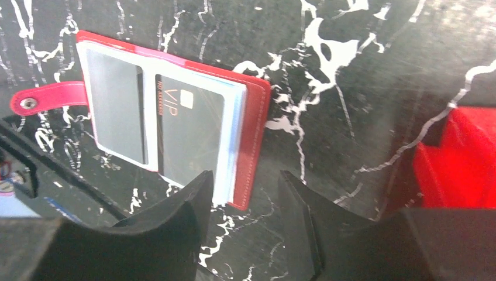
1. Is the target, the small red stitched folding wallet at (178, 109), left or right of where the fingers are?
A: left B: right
A
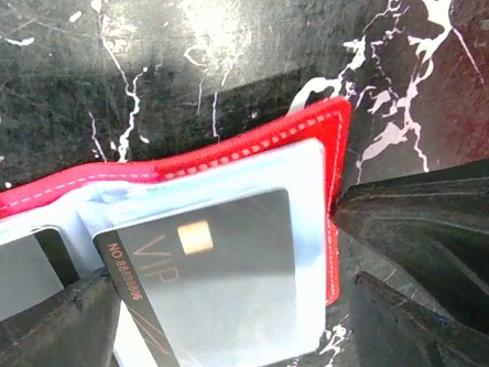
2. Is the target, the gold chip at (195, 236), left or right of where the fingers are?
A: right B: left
B
